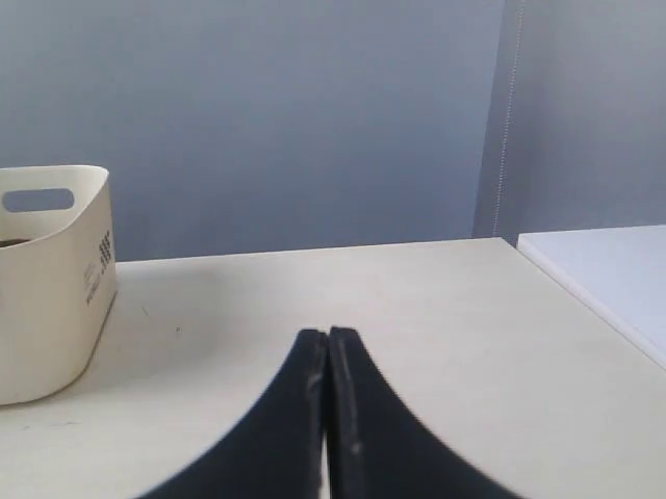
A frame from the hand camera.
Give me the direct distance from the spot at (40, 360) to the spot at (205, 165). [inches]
~21.8 in.
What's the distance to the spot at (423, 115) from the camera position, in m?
~0.977 m.
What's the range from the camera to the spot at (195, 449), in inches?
~15.2 in.
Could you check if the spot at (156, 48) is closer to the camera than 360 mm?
No.
